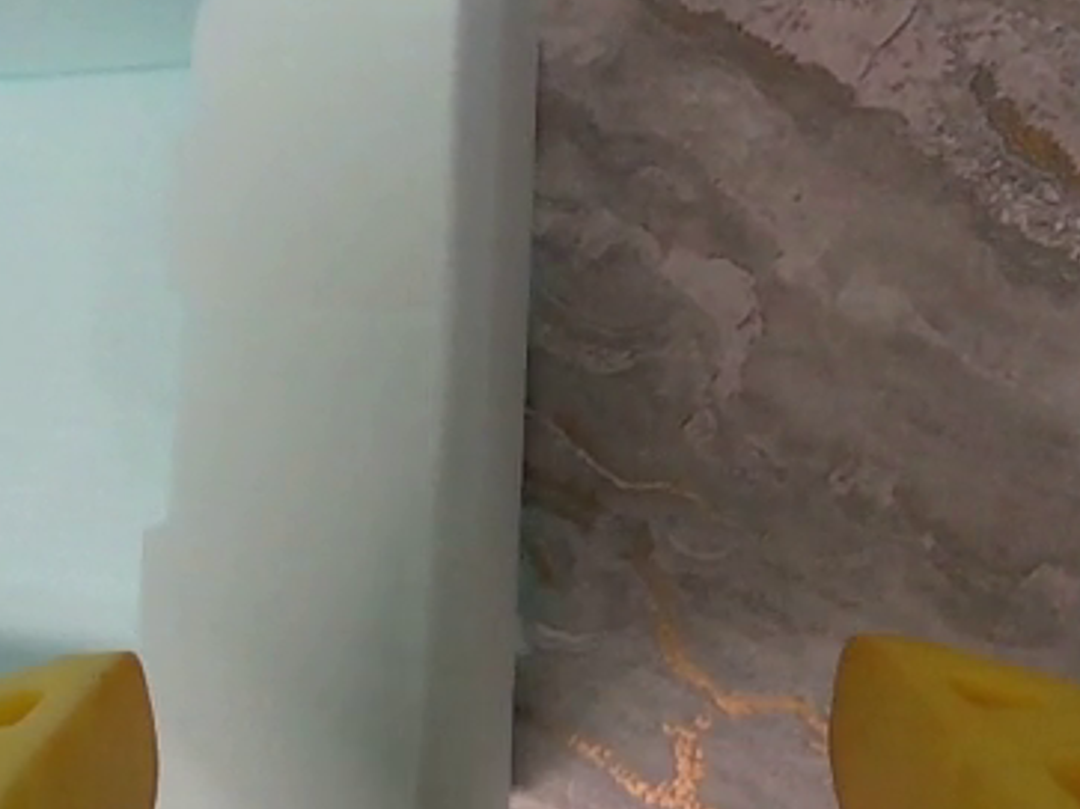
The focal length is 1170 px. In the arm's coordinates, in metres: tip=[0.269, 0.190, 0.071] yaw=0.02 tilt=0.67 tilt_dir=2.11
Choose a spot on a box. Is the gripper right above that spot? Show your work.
Box: at (31, 156)
Spot straight below the gripper: (652, 597)
Gap right in the image: about -0.094 m
Gap up in the image: about 0.064 m
Image right, in the arm's axes = (cos(yaw), sin(yaw)) = (cos(0.02), sin(0.02)) = (1.000, 0.020)
Image up, in the arm's axes = (-sin(yaw), cos(yaw)) = (-0.020, 1.000)
Move = gap right * image right + gap up * image up = -0.094 * (1.000, 0.020) + 0.064 * (-0.020, 1.000) = (-0.095, 0.062) m
Goal = tip + move = (0.269, 0.190) + (-0.095, 0.062) = (0.174, 0.252) m
Length of the move = sqrt((-0.095)^2 + 0.062^2) = 0.113 m
Lined up (within 0.02 m)? 0.113 >= 0.02, so no
